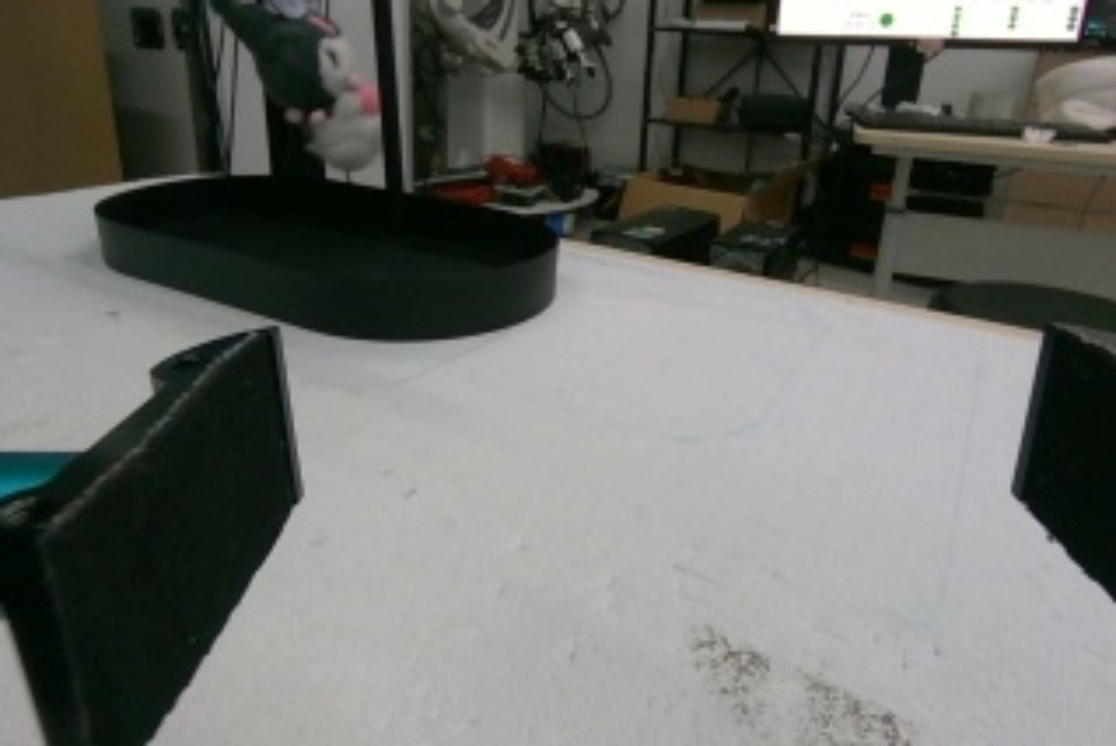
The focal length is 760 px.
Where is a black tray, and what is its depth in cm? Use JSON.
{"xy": [257, 236], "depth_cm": 50.2}
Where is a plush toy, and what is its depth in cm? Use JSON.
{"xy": [299, 47], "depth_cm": 44.3}
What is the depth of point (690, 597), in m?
0.20
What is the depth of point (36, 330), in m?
0.34
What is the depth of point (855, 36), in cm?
158.9
